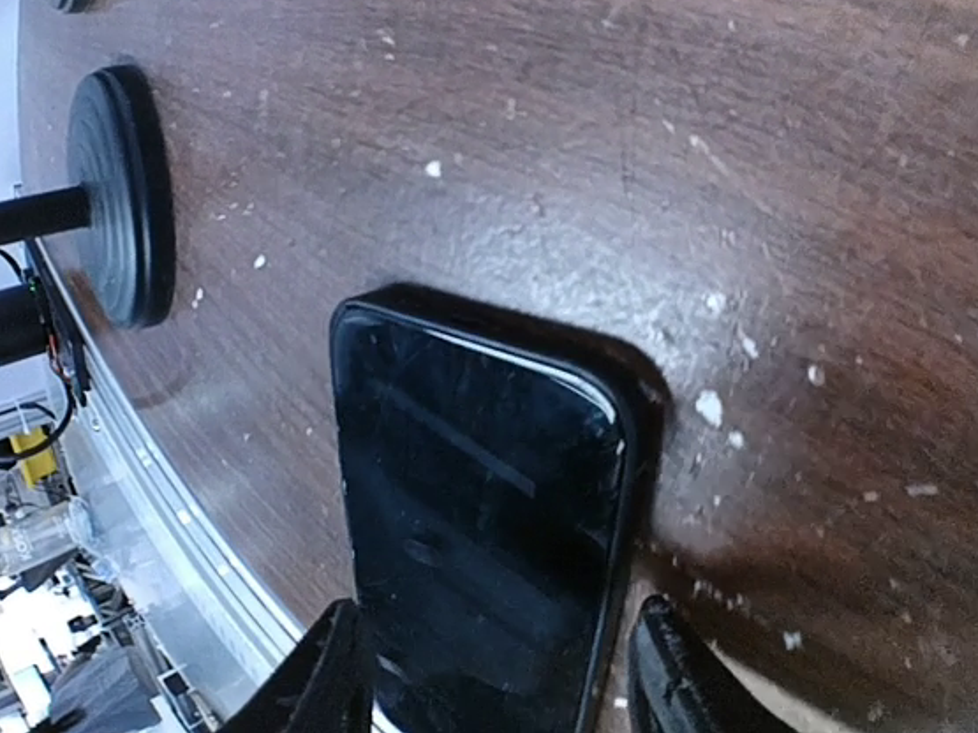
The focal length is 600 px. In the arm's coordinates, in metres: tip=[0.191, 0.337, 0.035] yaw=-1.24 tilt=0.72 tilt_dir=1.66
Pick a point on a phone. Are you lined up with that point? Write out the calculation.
Phone: pixel (501, 434)
Spot straight below the gripper: (547, 586)
Offset right in the picture ≈ -0.010 m
Offset up in the picture ≈ 0.030 m
Picture right, in the arm's axes = (cos(yaw), sin(yaw)) = (cos(-1.24), sin(-1.24)) = (0.325, -0.946)
Picture up, in the arm's axes = (-sin(yaw), cos(yaw)) = (0.946, 0.325)
Move = offset right * picture right + offset up * picture up = -0.010 * (0.325, -0.946) + 0.030 * (0.946, 0.325) = (0.025, 0.019) m
New position = tip + move = (0.191, 0.337) + (0.025, 0.019) = (0.216, 0.356) m
Length of the move = sqrt(0.025^2 + 0.019^2) = 0.031 m
Lined up (within 0.02 m)? 0.031 >= 0.02, so no
